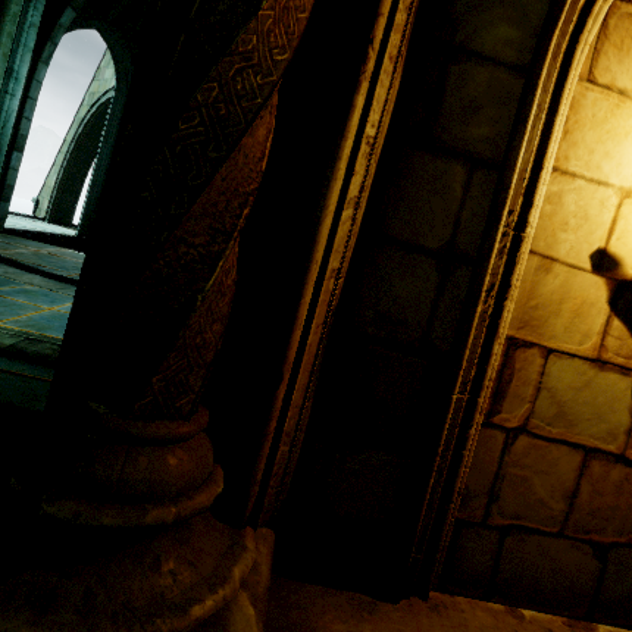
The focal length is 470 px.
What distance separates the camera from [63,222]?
16415 mm

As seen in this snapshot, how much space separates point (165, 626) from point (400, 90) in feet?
6.82

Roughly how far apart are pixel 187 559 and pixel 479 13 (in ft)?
7.98

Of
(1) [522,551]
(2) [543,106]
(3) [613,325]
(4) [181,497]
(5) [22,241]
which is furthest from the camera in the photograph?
(5) [22,241]

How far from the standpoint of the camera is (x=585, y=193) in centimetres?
219

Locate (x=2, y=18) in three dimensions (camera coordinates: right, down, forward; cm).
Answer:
(-368, -354, 553)

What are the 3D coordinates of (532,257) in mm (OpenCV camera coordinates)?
(1090, -298, 2246)

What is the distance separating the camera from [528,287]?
2267 mm

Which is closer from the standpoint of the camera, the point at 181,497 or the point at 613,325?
the point at 181,497

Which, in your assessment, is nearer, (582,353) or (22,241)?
(582,353)

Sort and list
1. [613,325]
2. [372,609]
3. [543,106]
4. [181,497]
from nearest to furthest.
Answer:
[181,497]
[543,106]
[372,609]
[613,325]

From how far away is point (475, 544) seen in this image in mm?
2459

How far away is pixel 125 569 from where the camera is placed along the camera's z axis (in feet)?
5.34

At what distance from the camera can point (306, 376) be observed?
6.76ft

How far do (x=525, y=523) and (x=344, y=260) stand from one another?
5.46ft

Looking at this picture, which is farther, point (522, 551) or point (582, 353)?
point (522, 551)

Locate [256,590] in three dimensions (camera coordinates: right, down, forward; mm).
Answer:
(-195, 939, 1790)

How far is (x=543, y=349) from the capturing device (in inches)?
91.3

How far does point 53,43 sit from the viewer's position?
10695 mm

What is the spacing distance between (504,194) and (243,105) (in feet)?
3.74

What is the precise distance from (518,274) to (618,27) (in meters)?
1.34

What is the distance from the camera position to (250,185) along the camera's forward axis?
66.9 inches

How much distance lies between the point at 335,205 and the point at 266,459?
1.09 meters
